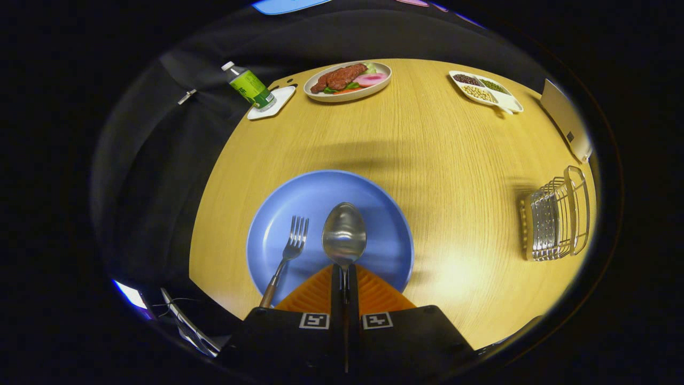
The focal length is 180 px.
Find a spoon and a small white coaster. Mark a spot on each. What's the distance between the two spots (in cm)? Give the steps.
Spoon: at (348, 246), depth ≈ 15.1 cm
Small white coaster: at (284, 92), depth ≈ 39.1 cm
Difference across the image ≈ 44.0 cm
Depth difference = 39.1 - 15.1 = 24.0 cm
Total distance = √(difference across the image² + depth difference²) = √(44.0² + 24.0²) = 50.1 cm
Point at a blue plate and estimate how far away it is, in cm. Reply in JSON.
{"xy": [312, 193], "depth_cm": 23.1}
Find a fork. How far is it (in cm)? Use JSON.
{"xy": [300, 222], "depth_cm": 22.3}
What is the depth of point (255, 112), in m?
0.395
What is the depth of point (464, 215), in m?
0.170
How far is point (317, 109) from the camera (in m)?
0.316
